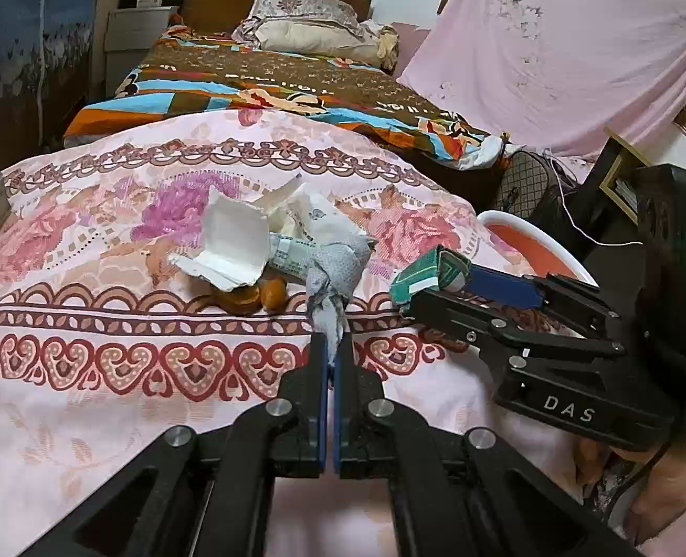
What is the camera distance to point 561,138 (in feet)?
3.065

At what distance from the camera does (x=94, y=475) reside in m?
0.079

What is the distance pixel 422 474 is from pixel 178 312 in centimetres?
12.4

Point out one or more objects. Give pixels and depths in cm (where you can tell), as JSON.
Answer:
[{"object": "crumpled grey tissue", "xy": [336, 271], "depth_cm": 13.0}, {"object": "white paper box", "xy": [233, 242], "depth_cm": 15.7}, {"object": "pink sheet", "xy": [572, 45]}]

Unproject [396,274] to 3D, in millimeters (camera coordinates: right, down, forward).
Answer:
(34, -2, 203)

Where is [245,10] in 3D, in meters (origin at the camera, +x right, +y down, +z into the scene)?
(-0.660, -1.854, 1.587)

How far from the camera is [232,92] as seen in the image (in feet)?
2.255

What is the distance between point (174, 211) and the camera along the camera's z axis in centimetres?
18.8

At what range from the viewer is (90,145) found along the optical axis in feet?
0.731

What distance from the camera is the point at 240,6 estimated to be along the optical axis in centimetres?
155.1

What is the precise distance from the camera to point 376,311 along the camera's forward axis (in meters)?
0.177

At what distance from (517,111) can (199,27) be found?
2060mm

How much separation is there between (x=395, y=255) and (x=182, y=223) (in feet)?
0.472

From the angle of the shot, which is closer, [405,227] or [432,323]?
[432,323]

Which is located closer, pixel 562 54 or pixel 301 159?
pixel 301 159

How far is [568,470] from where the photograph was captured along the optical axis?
0.124 metres

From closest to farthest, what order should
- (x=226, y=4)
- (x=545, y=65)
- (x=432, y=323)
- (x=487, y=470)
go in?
1. (x=487, y=470)
2. (x=432, y=323)
3. (x=545, y=65)
4. (x=226, y=4)

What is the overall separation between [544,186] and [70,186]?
3.268 ft
